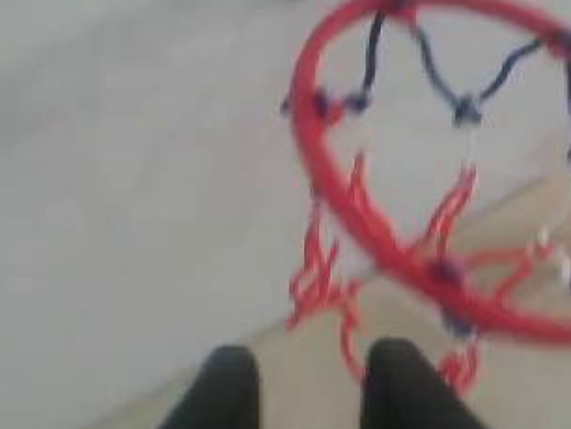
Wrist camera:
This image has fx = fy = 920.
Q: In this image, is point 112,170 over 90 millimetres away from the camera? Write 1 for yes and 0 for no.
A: 1
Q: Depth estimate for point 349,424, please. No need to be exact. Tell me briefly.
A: 397 millimetres from the camera.
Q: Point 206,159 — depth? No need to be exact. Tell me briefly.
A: 253 millimetres from the camera.
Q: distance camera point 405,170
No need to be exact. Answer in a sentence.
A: It's 345 millimetres away.
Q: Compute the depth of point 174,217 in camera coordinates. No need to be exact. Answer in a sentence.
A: The camera is 268 millimetres from point 174,217.
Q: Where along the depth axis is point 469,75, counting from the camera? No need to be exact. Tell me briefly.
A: 309 millimetres or so.
